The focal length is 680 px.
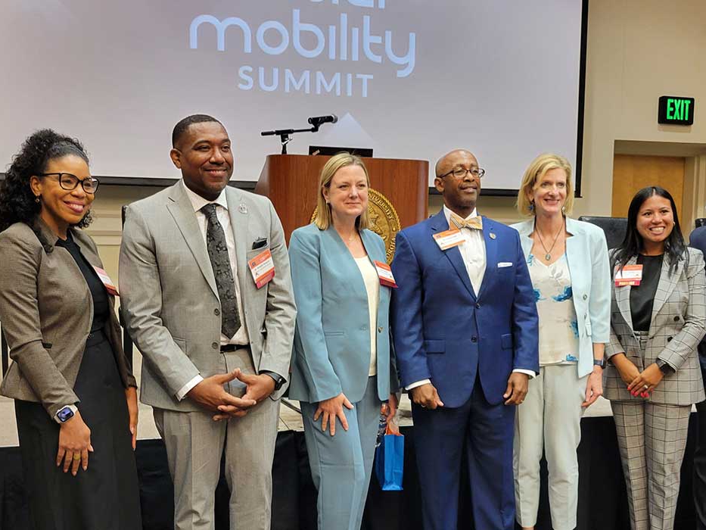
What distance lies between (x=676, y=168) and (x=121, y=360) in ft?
20.8

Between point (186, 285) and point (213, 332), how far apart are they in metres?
0.16

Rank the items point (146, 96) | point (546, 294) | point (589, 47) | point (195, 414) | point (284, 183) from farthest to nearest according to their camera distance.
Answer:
point (589, 47)
point (146, 96)
point (284, 183)
point (546, 294)
point (195, 414)

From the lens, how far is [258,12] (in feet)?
17.3

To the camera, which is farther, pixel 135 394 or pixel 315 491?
pixel 315 491

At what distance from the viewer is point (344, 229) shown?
2.36 m

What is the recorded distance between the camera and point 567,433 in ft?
8.16

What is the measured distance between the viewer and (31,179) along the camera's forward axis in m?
1.95

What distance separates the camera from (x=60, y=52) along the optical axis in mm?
4956

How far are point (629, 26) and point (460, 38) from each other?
1745 millimetres

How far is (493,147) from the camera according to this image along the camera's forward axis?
590 cm

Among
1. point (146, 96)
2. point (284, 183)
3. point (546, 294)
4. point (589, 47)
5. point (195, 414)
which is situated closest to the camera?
point (195, 414)

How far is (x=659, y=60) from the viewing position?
625 centimetres

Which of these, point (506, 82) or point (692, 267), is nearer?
point (692, 267)

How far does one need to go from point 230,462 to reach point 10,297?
788 millimetres

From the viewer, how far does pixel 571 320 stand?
250 cm

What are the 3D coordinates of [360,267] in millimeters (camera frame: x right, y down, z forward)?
(27, 9, 2331)

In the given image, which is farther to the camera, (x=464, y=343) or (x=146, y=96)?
(x=146, y=96)

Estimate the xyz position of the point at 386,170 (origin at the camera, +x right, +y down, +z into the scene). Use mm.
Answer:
(154, -433, 3135)

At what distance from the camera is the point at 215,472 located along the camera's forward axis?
2.10 m

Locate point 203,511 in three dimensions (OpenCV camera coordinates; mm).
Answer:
(-441, 732, 2061)

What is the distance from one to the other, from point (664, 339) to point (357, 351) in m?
1.21

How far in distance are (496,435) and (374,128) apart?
12.2ft
